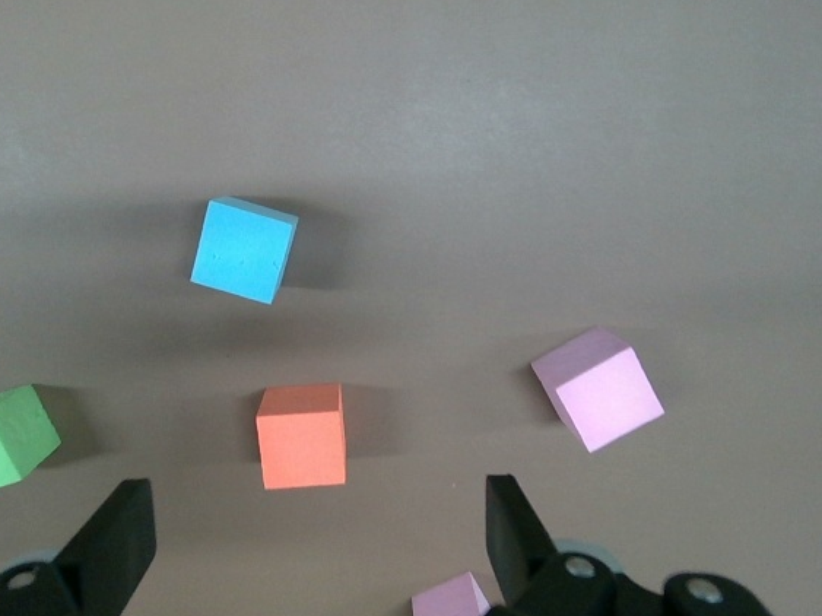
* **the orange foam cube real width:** 0.06 m.
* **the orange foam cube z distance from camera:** 0.42 m.
